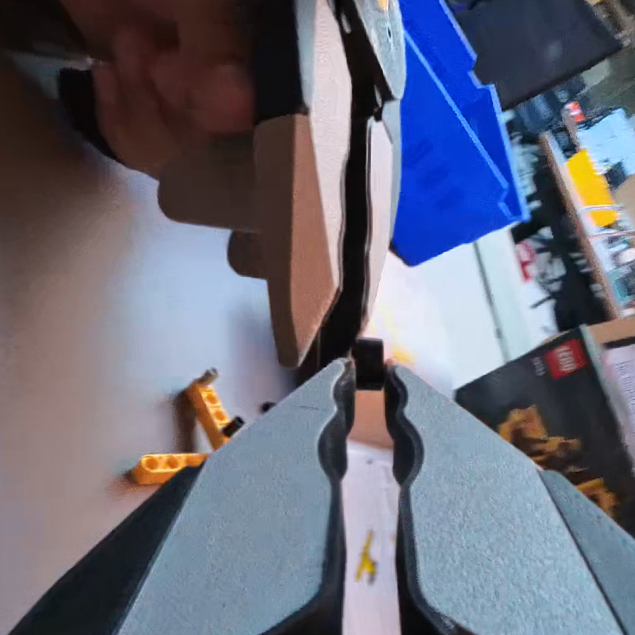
### please estimate depth for pixel x=540, y=185
[a] 155.2 centimetres [b] 236.3 centimetres
b

### i need the depth for pixel x=233, y=448
[a] 20.1 centimetres [b] 2.5 centimetres [c] 10.0 centimetres [d] 4.9 centimetres
c

### depth from camera for pixel x=513, y=16
[a] 158.2 centimetres [b] 304.3 centimetres
a

### Quick check: how far is pixel x=392, y=631 from pixel x=233, y=448?
[a] 19.7 centimetres [b] 34.1 centimetres
a

### Tell me by how much pixel x=392, y=631 is farther from the camera than pixel x=375, y=382.
[a] 5.4 centimetres [b] 9.8 centimetres
b

### dist pixel x=540, y=185 to pixel x=413, y=220?
[a] 216.8 centimetres [b] 305.8 centimetres
a

### Camera distance of pixel x=439, y=601?
[a] 6.5 centimetres [b] 3.1 centimetres [c] 13.5 centimetres
a

### the depth at pixel x=413, y=220?
[a] 43.9 centimetres [b] 92.2 centimetres
a

